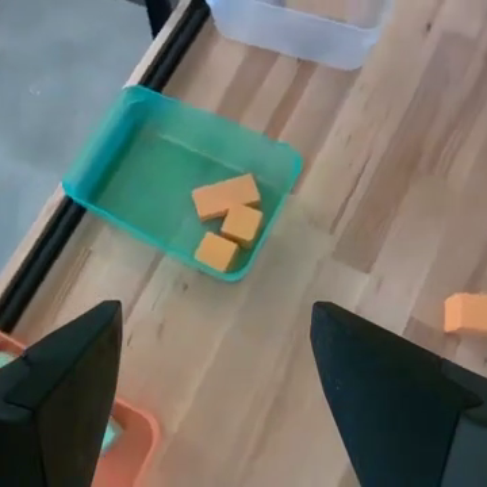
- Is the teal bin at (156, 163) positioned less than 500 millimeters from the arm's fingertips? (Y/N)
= Y.
